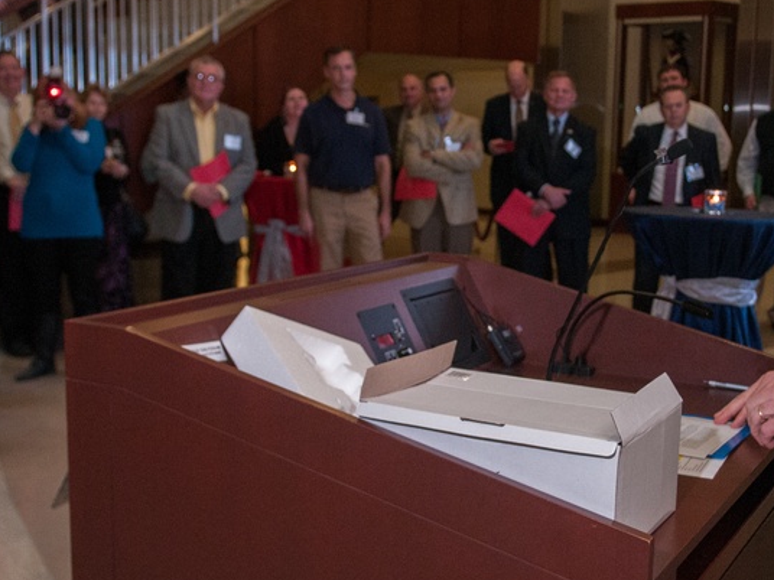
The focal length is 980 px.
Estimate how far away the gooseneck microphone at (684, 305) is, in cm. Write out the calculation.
Edges: (546, 376), (701, 301)
Real size parallel to the image plane ≈ 34.2 cm
Size in pixels = √((701 - 546)² + (376 - 301)²) = 172 px
Depth = focal length · real size / size in pixels = 980 · 34.2 / 172 = 194.9 cm
